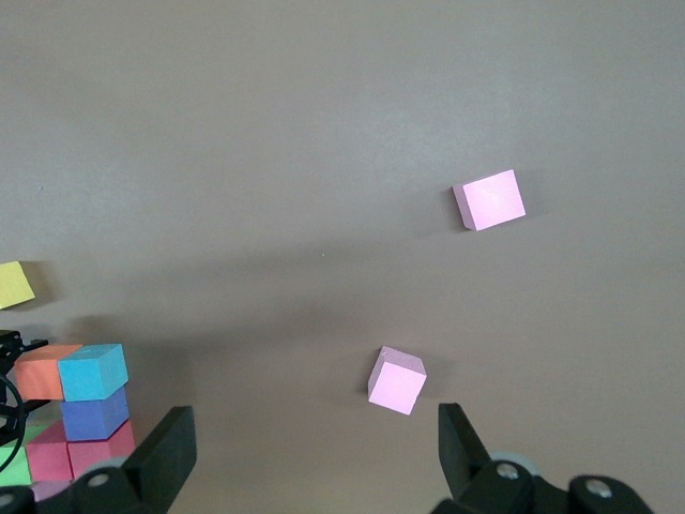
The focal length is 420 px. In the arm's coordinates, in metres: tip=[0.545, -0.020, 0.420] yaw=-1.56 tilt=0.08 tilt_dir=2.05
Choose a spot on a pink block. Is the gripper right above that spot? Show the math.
Pink block: at (398, 375)
Where the gripper would land: (356, 254)
Offset right in the picture ≈ 0.056 m
Offset up in the picture ≈ -0.151 m
Picture right, in the arm's axes = (cos(yaw), sin(yaw)) = (cos(-1.56), sin(-1.56)) = (0.011, -1.000)
Picture up, in the arm's axes = (-sin(yaw), cos(yaw)) = (1.000, 0.011)
Move = offset right * picture right + offset up * picture up = 0.056 * (0.011, -1.000) + (-0.151) * (1.000, 0.011) = (-0.150, -0.058) m
Goal = tip + move = (0.545, -0.020) + (-0.150, -0.058) = (0.395, -0.078) m
Length of the move = sqrt((-0.150)^2 + (-0.058)^2) = 0.161 m
Lined up (within 0.02 m)? 0.161 >= 0.02, so no
